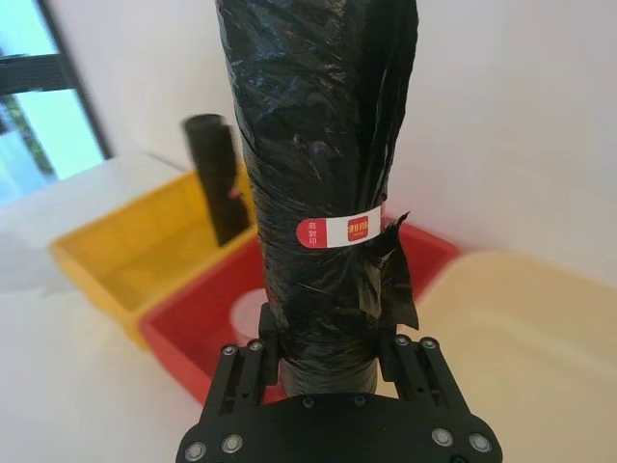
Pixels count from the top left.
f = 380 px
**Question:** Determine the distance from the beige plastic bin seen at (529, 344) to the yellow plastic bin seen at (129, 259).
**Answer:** 45.4 centimeters.

